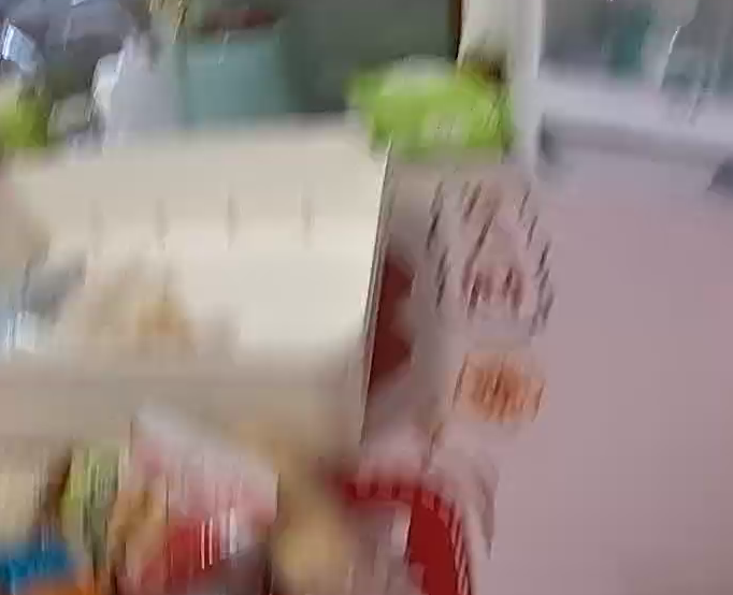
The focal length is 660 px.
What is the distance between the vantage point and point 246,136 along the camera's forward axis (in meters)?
0.470

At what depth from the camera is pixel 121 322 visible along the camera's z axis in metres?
0.369

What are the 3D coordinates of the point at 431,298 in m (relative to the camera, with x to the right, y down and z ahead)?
(0.043, 0.000, 0.441)

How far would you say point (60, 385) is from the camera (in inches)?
11.61

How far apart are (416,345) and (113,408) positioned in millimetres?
185

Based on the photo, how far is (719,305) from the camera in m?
0.437

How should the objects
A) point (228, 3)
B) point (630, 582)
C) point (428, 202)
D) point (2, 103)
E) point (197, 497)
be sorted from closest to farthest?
point (197, 497)
point (630, 582)
point (428, 202)
point (2, 103)
point (228, 3)

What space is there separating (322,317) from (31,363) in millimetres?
193

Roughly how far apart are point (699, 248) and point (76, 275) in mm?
475

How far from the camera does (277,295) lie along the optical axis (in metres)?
0.450

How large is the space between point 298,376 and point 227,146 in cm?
25.8

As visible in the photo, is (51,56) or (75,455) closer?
(75,455)

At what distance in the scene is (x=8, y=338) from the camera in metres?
0.369

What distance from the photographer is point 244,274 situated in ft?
1.545

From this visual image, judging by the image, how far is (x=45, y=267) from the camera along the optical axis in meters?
0.511

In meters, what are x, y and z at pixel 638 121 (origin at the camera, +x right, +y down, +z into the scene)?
(0.215, -0.153, 0.488)

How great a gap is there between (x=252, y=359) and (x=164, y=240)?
280 mm

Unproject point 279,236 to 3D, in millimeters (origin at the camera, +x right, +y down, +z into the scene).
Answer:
(-66, -48, 508)

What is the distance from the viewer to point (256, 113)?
2.054 feet

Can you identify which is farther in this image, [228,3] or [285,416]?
[228,3]

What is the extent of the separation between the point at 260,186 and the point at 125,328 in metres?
0.175

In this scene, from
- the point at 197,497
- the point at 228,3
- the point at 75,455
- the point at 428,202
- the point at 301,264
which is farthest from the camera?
the point at 228,3

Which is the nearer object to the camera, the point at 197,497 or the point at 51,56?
the point at 197,497
